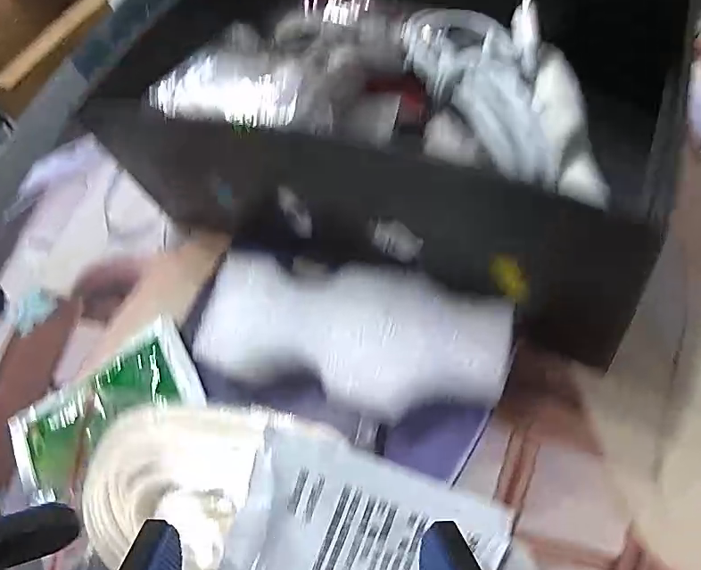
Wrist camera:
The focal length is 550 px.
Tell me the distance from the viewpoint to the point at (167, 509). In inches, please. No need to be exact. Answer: 5 in
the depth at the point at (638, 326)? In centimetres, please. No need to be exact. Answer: 15 cm
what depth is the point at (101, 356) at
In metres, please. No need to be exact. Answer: 0.19 m
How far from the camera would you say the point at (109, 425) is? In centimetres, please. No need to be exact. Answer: 17 cm
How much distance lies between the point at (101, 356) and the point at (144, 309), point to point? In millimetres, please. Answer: 25 mm
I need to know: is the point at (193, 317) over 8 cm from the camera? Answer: yes
